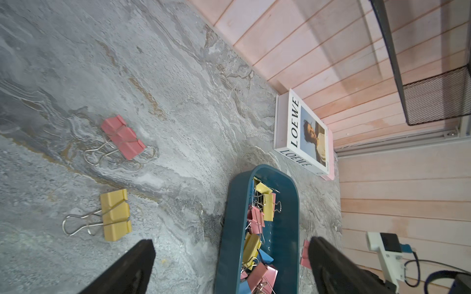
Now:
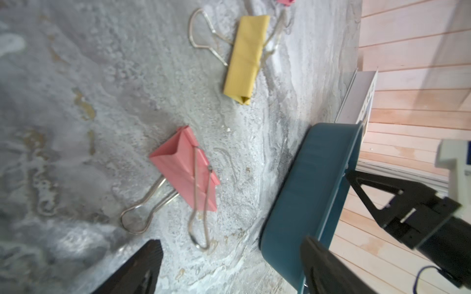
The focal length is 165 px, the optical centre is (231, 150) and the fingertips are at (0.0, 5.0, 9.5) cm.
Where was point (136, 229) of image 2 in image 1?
out of view
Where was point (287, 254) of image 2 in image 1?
out of view
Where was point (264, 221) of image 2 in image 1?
[213, 283]
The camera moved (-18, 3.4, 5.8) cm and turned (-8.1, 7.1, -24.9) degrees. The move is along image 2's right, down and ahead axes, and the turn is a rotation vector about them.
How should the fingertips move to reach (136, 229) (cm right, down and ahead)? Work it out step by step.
In image 1: out of view, so can't triangulate
Depth: about 9.5 cm
Right of the camera: about -5.5 cm
Down from the camera: about 4.3 cm
Offset = (right, down, depth) - fingertips = (-5.5, 4.3, 9.5) - (0.0, 5.0, 9.5) = (-5.5, -0.7, 0.0) cm
Between the fingers? no
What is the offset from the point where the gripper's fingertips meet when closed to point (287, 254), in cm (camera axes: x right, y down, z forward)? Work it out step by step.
In image 1: out of view, so can't triangulate
Depth: about 18.8 cm
Right of the camera: about 6.4 cm
Down from the camera: about 11.1 cm
Offset = (right, down, depth) - fingertips = (6.4, 11.1, 18.8) - (0.0, 5.0, 9.5) = (6.4, 6.1, 9.3) cm
Between the fingers? no
